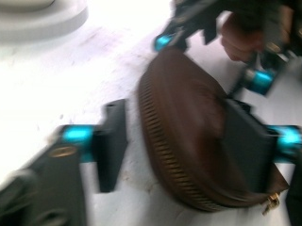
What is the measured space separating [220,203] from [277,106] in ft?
0.53

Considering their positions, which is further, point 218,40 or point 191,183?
point 218,40

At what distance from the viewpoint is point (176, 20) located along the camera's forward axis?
0.578ft

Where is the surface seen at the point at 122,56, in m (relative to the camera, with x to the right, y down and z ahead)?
(-0.030, -0.059, 0.215)

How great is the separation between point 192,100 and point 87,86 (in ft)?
0.31

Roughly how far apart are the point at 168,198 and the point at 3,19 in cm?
20.7

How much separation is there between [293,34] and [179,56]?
0.280 feet

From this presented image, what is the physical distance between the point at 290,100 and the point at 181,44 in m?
0.15

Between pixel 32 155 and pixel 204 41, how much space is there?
0.606ft

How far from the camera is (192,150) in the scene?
98 mm

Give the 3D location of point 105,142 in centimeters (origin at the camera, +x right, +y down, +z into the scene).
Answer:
(-1.7, 1.1, 7.6)

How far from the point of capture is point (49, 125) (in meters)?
0.14

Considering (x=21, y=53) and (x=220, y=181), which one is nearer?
(x=220, y=181)

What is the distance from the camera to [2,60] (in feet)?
0.56

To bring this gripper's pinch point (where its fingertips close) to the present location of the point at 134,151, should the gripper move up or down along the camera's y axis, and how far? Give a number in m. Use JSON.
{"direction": "down", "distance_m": 0.020}

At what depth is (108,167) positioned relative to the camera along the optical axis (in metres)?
0.08

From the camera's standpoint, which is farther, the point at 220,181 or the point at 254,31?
the point at 254,31

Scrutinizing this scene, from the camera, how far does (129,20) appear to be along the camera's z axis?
0.28 metres

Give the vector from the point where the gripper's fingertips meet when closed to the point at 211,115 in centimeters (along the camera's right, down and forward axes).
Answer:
(2.3, -0.5, 1.2)

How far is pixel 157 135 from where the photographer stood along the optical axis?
9.9cm

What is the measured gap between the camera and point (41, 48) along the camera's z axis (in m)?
0.19

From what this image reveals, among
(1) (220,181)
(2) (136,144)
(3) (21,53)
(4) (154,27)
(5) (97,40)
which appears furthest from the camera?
(4) (154,27)

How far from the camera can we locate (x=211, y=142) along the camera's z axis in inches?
3.99

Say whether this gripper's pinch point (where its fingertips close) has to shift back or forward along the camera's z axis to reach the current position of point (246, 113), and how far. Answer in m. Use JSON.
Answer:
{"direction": "back", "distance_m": 0.024}

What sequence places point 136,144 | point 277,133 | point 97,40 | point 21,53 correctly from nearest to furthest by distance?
point 277,133, point 136,144, point 21,53, point 97,40

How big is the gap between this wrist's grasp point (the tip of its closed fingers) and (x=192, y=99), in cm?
2.1

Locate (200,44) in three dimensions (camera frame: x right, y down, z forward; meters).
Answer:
(0.067, -0.093, 0.274)
